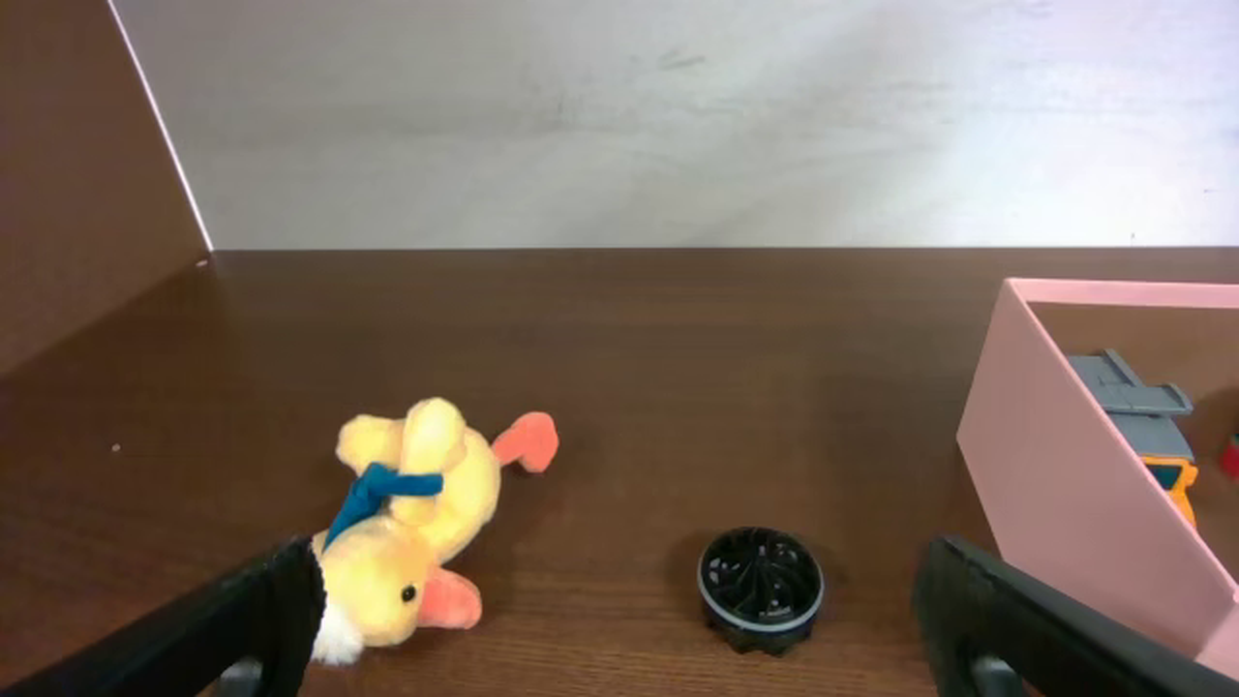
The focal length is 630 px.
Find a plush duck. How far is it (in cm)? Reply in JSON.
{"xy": [423, 461], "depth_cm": 27.1}
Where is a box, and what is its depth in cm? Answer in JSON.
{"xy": [1090, 525], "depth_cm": 22.1}
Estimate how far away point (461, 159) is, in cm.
60.2
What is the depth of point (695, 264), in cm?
59.1
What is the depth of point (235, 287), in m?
0.607
